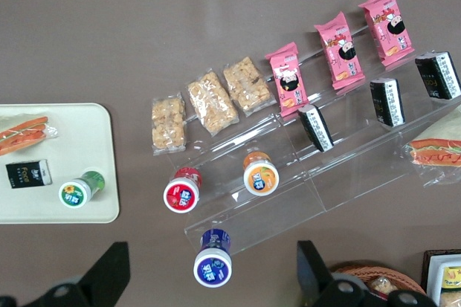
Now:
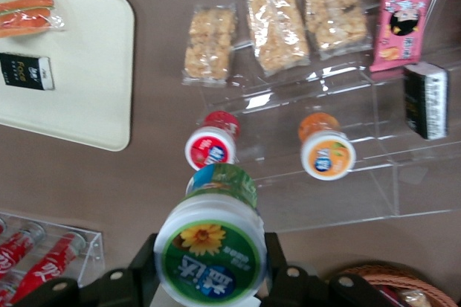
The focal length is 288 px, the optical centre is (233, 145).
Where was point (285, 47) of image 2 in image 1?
[220, 114]
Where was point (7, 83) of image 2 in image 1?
[13, 187]
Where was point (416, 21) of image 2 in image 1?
[297, 80]
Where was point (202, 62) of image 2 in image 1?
[165, 136]
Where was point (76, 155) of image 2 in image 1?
[75, 235]
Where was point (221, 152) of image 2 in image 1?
[188, 194]
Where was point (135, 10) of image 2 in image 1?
[110, 111]
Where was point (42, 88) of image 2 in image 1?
[42, 184]
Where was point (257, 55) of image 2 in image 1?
[203, 123]
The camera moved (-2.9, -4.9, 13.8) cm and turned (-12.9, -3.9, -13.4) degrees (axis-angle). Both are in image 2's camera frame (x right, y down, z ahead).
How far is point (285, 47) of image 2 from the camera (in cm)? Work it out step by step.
Same point in image 1: (220, 114)
Lens distortion: small
Corrected for the turn = (220, 114) rotated by (12.9, 3.9, 13.4) degrees = (255, 46)
Shift in x = 255 - 285 = -30 px
Pixels from centre = 255 - 233 = 22 px
Depth = (focal length * move right - pixels from centre * move ahead) / shift = (288 * (-2.9) - 22 * 13.8) / (-30) = (-835.2 - 303.6) / (-30) = -1138.8 / (-30) = 38.0 cm
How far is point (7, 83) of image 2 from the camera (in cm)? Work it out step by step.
Same point in image 1: (13, 187)
Lens distortion: small
Corrected for the turn = (13, 187) rotated by (12.9, 3.9, 13.4) degrees = (44, 74)
Shift in x = 44 - 7 = 37 px
Pixels from centre = 44 - 233 = -189 px
Depth = (focal length * move right - pixels from centre * move ahead) / shift = (288 * (-2.9) - (-189) * 13.8) / 37 = (-835.2 - (-2608.2)) / 37 = 1773 / 37 = 47.9 cm
